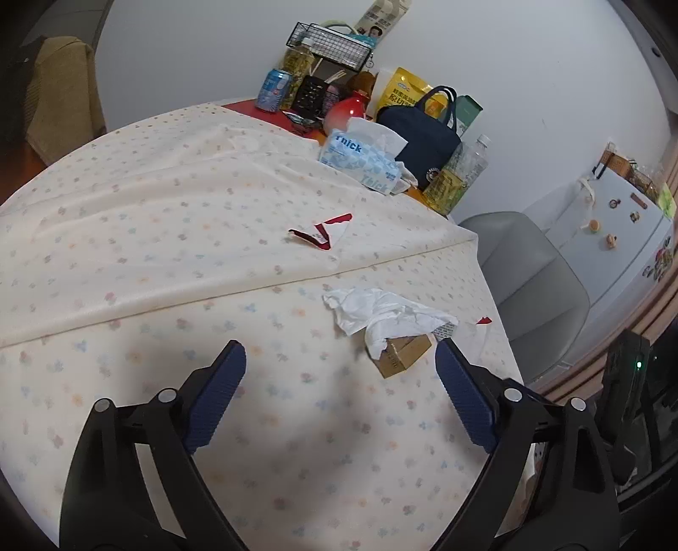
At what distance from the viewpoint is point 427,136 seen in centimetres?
56.0

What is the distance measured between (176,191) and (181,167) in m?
0.029

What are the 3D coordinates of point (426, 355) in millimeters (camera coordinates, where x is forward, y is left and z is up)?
(231, -83, -80)

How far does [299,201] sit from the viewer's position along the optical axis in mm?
304

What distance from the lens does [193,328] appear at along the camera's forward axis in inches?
5.67

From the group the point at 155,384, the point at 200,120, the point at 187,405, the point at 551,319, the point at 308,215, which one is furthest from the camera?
the point at 551,319

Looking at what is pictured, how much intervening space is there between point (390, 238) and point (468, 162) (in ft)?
1.187

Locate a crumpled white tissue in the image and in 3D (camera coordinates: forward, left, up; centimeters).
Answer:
(382, 311), at (19.4, -3.3, -3.0)

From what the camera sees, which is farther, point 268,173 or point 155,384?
point 268,173

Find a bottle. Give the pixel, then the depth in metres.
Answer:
(452,177), 0.548 metres

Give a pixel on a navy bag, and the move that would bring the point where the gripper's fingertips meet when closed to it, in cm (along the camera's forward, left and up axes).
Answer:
(428,131), offset (42.4, -22.2, 38.3)

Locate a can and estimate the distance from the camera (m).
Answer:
[272,89], 0.496 m

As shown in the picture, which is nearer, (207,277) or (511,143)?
(207,277)

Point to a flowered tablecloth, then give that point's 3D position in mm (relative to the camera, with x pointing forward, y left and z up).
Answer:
(149, 262), at (152, 137, 7)

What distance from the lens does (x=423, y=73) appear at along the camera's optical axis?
2.286 feet

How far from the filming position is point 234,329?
0.160 meters

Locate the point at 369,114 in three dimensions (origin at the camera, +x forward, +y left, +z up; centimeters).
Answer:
(72.0, -9.7, 50.1)

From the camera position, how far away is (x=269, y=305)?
0.187 meters

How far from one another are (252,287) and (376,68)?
3.017 ft

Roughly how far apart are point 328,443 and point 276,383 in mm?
50

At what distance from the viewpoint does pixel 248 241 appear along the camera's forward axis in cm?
21.7

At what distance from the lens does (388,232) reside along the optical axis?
1.163ft

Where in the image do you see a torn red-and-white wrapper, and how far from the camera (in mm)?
(323, 230), 268 mm
